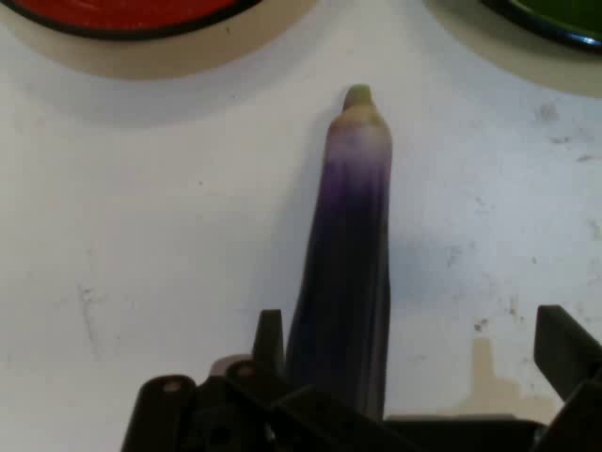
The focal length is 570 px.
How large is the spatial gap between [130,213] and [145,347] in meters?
0.068

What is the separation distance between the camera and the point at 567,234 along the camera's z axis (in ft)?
0.825

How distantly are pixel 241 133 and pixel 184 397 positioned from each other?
0.624 ft

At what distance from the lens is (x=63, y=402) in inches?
11.15

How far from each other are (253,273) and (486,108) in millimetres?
135

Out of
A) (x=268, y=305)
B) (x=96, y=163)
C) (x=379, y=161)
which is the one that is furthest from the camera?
(x=96, y=163)

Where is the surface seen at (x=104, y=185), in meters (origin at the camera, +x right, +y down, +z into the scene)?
(-0.102, -0.021, 0.296)

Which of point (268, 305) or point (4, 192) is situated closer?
point (268, 305)

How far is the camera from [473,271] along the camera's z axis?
25.7cm

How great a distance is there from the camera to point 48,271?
0.295 meters

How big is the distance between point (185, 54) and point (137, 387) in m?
0.170

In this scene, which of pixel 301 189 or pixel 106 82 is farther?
pixel 106 82

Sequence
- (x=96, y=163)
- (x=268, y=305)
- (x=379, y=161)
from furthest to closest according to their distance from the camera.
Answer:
(x=96, y=163) → (x=268, y=305) → (x=379, y=161)

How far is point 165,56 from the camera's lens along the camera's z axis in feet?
0.987

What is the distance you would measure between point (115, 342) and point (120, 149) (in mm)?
99

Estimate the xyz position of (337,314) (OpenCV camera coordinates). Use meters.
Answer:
(0.014, 0.035, 0.225)

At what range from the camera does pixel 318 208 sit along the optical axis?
10.04 inches

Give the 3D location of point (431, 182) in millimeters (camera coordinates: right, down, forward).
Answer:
(61, -20, 266)

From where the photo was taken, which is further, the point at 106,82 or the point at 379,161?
the point at 106,82

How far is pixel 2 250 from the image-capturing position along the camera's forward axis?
0.989ft

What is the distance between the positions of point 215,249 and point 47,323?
9.5cm

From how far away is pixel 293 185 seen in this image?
10.95 inches

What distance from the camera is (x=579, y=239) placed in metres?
0.250
